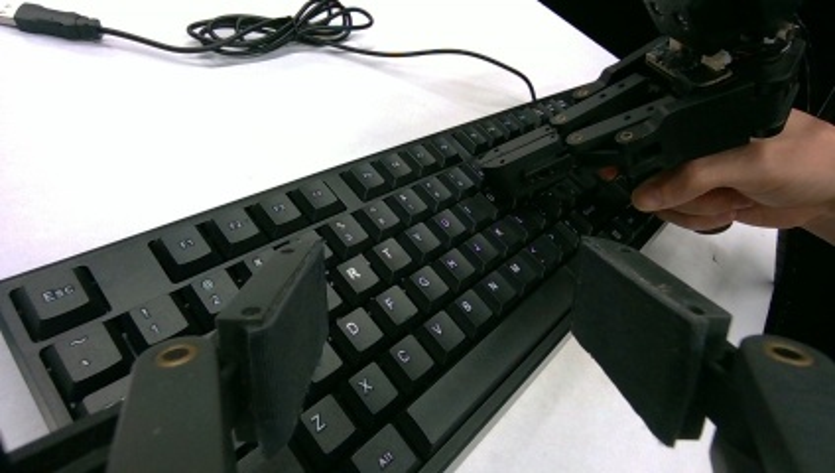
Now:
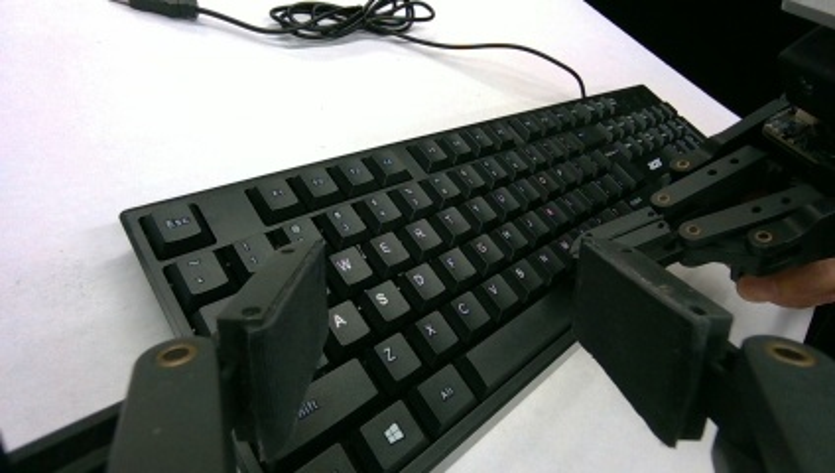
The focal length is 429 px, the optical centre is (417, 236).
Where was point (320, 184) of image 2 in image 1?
[237, 227]
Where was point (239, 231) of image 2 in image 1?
[139, 293]
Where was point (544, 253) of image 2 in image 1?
[493, 279]
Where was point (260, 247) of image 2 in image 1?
[165, 311]
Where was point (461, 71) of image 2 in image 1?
[404, 81]
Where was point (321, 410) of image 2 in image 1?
out of view
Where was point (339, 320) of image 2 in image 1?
hidden
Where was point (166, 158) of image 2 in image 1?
[59, 208]
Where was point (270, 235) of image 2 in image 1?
[177, 295]
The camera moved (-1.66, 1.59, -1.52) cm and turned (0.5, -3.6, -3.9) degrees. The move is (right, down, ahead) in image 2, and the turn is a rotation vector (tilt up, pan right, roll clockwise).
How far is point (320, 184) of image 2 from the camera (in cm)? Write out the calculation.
Same point in image 1: (237, 227)
Lens distortion: small
Corrected for the turn = (237, 227) rotated by (-0.5, 3.6, 3.9) degrees = (269, 220)
Parallax in x = 269 - 320 = -51 px
Pixels from centre = 269 - 417 = -148 px
Depth = (focal length * move right - pixels from centre * move ahead) / parallax = (429 * (-1.66) - (-148) * (-1.52)) / (-51) = (-712.14 - 224.96) / (-51) = -937.1 / (-51) = 18.4 cm
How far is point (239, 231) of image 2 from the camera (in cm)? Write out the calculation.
Same point in image 1: (139, 293)
Lens distortion: small
Corrected for the turn = (139, 293) rotated by (-0.5, 3.6, 3.9) degrees = (172, 277)
Parallax in x = 172 - 239 = -67 px
Pixels from centre = 172 - 417 = -245 px
Depth = (focal length * move right - pixels from centre * move ahead) / parallax = (429 * (-1.66) - (-245) * (-1.52)) / (-67) = (-712.14 - 372.4) / (-67) = -1084.54 / (-67) = 16.2 cm
